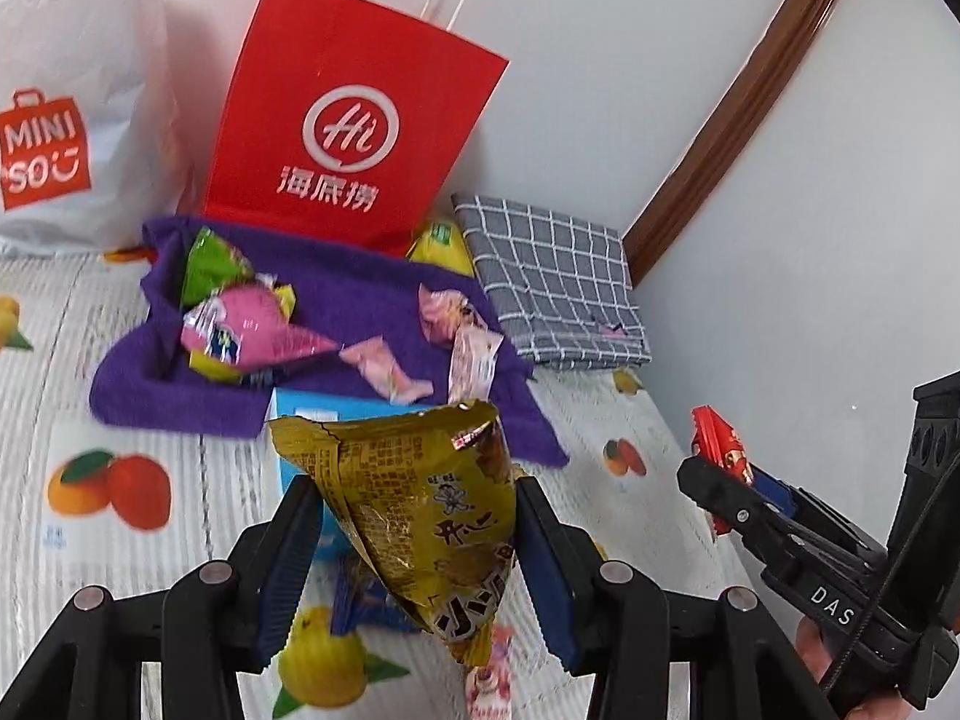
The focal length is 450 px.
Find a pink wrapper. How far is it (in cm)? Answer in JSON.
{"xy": [371, 354], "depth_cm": 36.3}
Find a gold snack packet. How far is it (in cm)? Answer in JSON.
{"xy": [420, 489], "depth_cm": 10.0}
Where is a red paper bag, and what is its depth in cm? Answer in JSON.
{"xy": [355, 105], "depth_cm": 32.9}
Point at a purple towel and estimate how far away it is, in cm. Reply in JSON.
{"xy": [355, 295], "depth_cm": 43.8}
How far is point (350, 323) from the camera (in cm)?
40.9
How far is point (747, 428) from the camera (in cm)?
56.1
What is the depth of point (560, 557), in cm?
7.8
